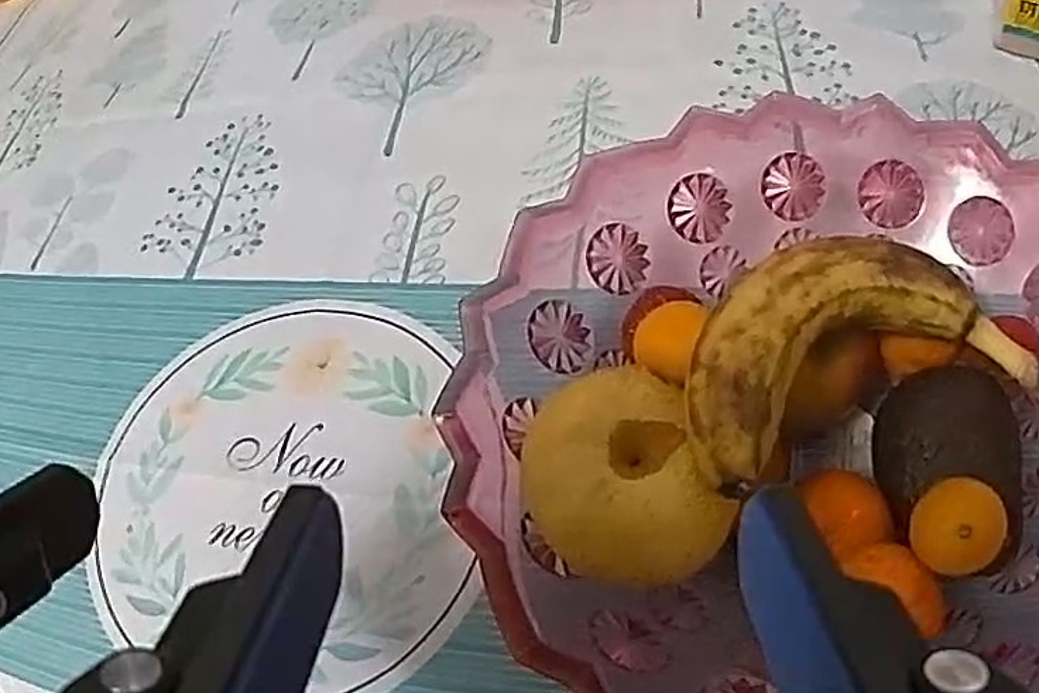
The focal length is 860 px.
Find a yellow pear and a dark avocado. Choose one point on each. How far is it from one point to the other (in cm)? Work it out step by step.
Yellow pear: pixel (619, 500), depth: about 24.4 cm
Dark avocado: pixel (947, 424), depth: about 26.8 cm
Offset in the image plane: about 11.7 cm
Depth offset = 26.8 - 24.4 = 2.4 cm
Total distance = sqrt(offset in the image plane^2 + depth offset^2) = sqrt(11.7^2 + 2.4^2) = 11.9 cm
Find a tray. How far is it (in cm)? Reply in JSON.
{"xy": [665, 672], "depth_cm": 24.6}
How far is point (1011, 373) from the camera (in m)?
0.273
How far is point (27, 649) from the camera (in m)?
0.320
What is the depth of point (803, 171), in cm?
35.6
